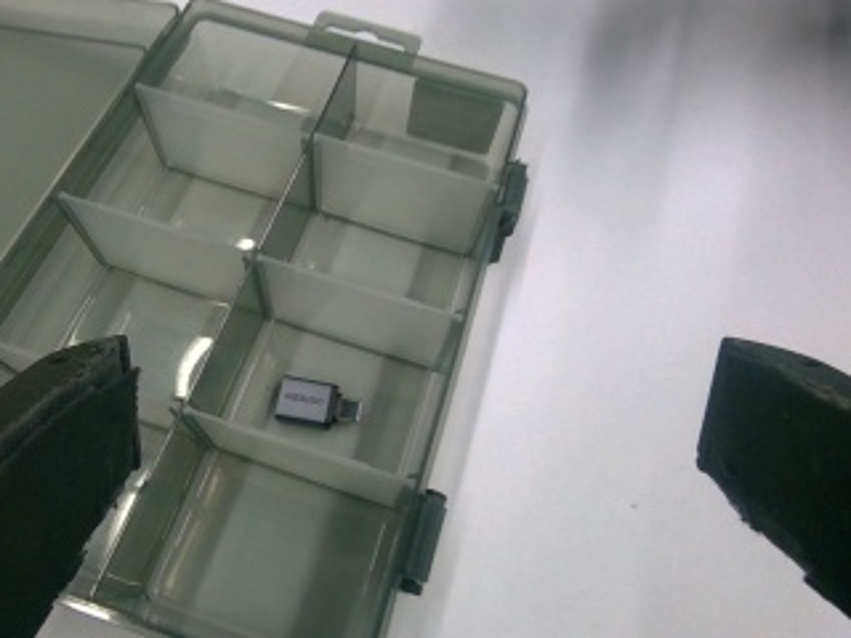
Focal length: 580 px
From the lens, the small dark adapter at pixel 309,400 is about 18.8 cm away.
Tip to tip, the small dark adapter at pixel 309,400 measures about 2.7 cm.
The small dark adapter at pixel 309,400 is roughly 1.4 cm across.
